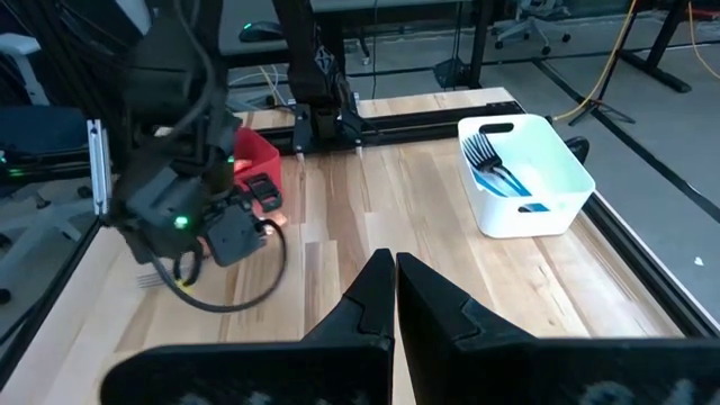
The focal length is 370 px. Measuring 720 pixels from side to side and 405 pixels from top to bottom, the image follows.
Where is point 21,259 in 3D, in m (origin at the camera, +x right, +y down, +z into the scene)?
(-1.509, 0.252, 1.574)

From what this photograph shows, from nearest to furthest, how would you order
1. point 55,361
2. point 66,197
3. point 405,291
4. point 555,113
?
point 405,291, point 55,361, point 66,197, point 555,113

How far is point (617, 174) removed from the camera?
1.914 meters

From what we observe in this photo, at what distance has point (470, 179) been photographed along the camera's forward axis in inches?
20.53

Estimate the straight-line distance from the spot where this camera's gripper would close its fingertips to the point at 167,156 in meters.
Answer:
0.274

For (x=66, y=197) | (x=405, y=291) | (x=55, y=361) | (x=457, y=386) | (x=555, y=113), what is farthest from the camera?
(x=555, y=113)

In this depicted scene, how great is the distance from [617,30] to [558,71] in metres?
1.247

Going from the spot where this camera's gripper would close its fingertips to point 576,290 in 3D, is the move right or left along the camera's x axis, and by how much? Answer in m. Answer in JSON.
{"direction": "right", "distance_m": 0.242}

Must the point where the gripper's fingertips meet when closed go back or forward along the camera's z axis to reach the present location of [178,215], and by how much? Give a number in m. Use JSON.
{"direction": "forward", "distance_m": 0.197}

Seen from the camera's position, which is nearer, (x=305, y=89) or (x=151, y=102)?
(x=151, y=102)

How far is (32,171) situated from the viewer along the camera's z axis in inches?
25.56

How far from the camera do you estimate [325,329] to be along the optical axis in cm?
6.2

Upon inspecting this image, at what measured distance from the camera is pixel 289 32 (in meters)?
0.500

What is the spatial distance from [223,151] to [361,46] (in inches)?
133.01

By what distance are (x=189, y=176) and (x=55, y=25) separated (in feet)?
1.243

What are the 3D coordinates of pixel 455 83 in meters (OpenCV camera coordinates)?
(0.659, -0.881, 2.712)

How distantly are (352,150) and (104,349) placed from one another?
18.29 inches

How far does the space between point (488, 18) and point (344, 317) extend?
2.826 m

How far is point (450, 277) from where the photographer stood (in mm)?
459

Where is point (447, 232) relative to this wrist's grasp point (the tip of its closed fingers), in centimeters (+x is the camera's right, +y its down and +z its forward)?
(10.3, 2.5, 40.7)

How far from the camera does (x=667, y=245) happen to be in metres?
1.549

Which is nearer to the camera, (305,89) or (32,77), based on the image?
(305,89)

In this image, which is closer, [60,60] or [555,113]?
[60,60]

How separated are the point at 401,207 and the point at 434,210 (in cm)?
5.1

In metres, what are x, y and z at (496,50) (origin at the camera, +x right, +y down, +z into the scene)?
(1.173, -1.371, 3.270)

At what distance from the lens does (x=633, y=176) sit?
1907mm

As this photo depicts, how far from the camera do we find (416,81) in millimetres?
2842
